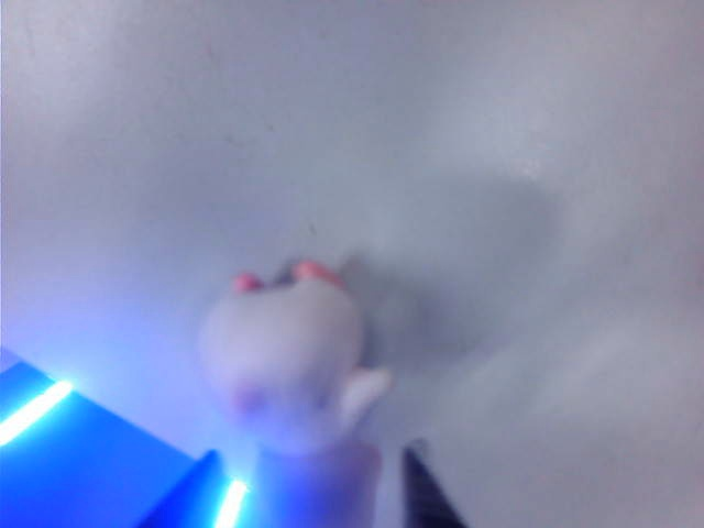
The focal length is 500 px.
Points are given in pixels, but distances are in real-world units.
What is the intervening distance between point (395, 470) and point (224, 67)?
11.0 cm

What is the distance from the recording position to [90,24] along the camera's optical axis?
0.10 meters

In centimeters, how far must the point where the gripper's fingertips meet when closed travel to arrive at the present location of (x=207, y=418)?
5.7

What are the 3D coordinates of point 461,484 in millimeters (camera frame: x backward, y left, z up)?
(-138, -28, -61)

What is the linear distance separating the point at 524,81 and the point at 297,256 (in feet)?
0.20

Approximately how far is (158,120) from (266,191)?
2.7 cm

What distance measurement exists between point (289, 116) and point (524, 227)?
5.5cm

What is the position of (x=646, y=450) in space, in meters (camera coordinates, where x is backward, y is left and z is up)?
(-0.125, -0.072, -0.047)

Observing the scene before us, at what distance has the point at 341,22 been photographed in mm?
96

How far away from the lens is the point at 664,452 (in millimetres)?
125

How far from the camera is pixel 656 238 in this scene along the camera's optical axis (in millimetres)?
104

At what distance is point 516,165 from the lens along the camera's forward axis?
0.10 m

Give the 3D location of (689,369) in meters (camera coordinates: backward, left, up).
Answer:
(-0.115, -0.076, -0.024)

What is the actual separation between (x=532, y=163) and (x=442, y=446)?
77mm

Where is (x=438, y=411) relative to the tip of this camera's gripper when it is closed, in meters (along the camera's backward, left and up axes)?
(-0.034, -0.030, -0.001)

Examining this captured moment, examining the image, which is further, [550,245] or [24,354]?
[24,354]

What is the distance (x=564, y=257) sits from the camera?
0.356ft

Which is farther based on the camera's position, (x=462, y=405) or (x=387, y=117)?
(x=462, y=405)

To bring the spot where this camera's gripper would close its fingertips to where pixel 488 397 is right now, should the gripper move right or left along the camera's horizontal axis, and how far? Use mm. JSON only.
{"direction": "right", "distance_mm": 42}

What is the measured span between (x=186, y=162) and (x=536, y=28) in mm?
76

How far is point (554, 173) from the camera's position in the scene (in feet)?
0.33

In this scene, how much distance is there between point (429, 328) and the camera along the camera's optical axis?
0.12 metres

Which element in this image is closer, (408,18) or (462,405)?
(408,18)

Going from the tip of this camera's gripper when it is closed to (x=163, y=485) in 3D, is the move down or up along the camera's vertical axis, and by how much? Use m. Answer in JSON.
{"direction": "down", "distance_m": 0.031}

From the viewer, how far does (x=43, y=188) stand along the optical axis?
0.12 m
